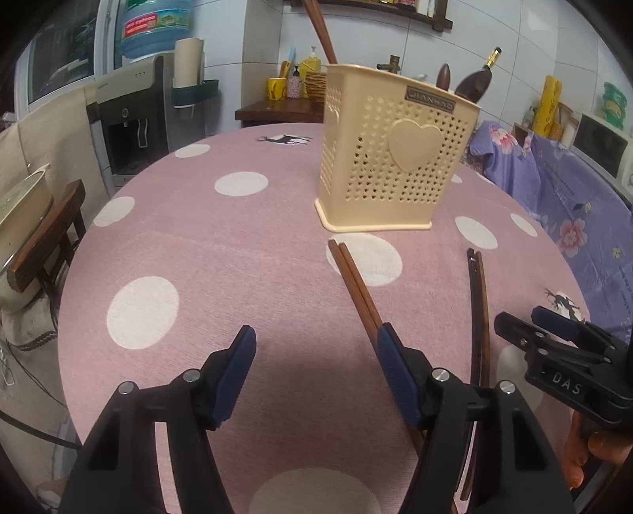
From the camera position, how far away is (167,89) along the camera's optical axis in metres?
0.475

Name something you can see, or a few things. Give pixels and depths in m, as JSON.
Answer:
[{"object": "desk", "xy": [245, 245], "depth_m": 0.209}]

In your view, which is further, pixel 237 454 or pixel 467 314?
pixel 467 314

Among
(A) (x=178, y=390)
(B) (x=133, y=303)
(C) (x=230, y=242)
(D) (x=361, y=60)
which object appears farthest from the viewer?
(D) (x=361, y=60)

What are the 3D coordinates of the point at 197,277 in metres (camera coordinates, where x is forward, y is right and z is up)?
(0.179, -0.096, -0.010)

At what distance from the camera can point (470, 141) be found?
633 millimetres

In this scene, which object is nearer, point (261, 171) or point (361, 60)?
point (261, 171)

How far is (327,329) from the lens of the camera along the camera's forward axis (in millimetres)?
161

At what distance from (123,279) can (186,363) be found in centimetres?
10.8

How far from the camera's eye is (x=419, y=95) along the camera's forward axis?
14.1cm

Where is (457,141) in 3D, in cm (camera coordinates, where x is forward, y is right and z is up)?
(17.7, 13.1, 11.6)

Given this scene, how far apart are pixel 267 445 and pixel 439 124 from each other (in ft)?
0.860

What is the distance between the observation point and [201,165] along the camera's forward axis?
12.78 inches

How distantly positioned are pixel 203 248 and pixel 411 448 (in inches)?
8.78

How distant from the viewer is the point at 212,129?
786mm

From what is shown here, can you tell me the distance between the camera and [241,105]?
2.350ft

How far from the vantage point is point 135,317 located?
144mm

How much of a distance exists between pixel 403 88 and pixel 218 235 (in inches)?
8.02
